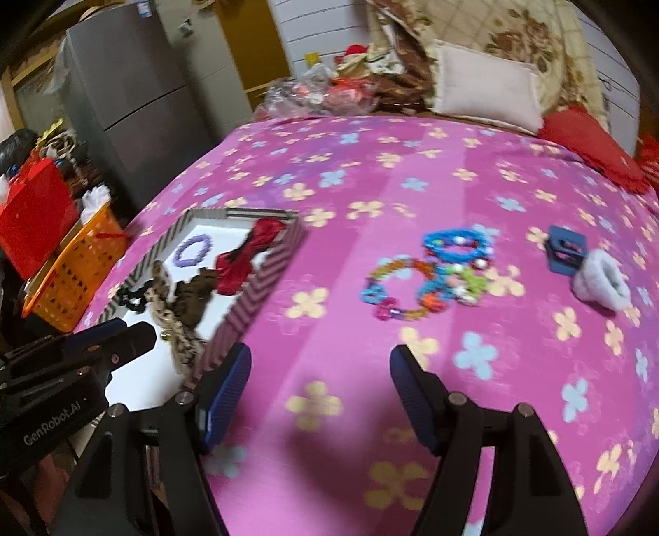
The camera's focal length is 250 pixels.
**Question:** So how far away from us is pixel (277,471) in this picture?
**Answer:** Pixel (277,471) lies at roughly 14.7 cm from the camera.

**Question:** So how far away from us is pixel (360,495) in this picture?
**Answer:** Pixel (360,495) lies at roughly 12.4 cm from the camera.

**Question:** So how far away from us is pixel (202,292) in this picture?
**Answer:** Pixel (202,292) lies at roughly 26.1 cm from the camera.

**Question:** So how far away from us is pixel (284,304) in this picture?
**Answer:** Pixel (284,304) lies at roughly 24.6 cm from the camera.

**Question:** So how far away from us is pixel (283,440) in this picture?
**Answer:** Pixel (283,440) lies at roughly 16.3 cm from the camera.

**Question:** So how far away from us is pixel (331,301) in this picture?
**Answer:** Pixel (331,301) lies at roughly 23.5 cm from the camera.

